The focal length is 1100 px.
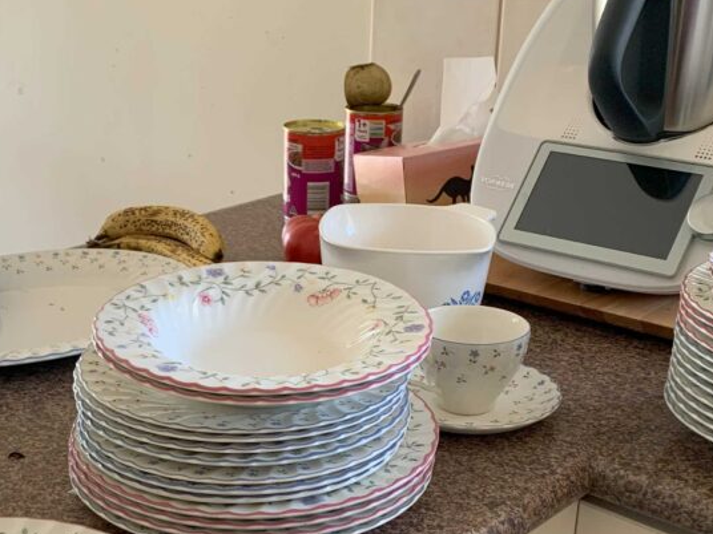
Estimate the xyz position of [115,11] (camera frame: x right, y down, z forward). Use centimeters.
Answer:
(-52, -55, 237)

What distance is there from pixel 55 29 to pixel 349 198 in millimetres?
1384

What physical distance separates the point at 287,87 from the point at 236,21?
173mm

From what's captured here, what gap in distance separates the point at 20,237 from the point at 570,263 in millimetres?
1808

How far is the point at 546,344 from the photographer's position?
1.00 m

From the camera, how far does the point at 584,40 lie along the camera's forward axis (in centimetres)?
113

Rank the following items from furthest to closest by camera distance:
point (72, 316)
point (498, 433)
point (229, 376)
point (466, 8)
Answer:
point (466, 8)
point (72, 316)
point (498, 433)
point (229, 376)

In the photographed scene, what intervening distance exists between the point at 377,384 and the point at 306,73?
5.76 ft

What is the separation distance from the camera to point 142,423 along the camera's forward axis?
658 millimetres

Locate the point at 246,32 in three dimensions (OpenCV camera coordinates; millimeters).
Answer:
(-231, -493, 2317)

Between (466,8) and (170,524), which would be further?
(466,8)

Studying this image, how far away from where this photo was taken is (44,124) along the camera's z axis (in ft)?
8.10

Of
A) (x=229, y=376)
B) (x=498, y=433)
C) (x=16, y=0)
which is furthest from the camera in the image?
(x=16, y=0)

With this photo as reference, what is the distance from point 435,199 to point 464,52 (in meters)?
0.31

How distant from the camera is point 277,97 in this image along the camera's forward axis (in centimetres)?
235

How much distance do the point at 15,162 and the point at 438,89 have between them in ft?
4.42

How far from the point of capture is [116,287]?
3.43ft

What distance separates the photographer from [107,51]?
2397 millimetres

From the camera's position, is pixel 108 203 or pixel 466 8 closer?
pixel 466 8

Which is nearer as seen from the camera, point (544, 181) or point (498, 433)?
point (498, 433)

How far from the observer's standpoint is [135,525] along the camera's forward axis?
0.66 metres

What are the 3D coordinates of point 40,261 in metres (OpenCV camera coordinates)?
(-0.31, -0.01, 1.08)

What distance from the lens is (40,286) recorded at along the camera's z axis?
1049mm
